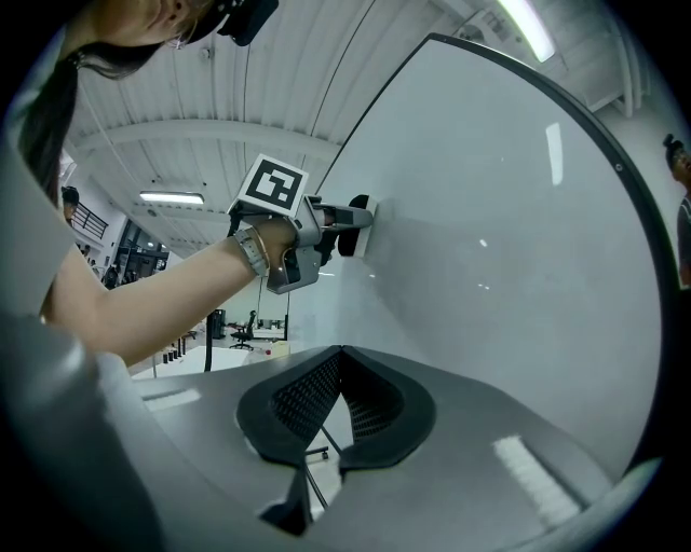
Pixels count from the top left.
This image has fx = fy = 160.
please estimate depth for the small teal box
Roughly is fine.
I don't see any small teal box in this image.
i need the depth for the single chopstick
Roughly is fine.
This photo doesn't show any single chopstick.
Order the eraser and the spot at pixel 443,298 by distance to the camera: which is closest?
That's the spot at pixel 443,298.
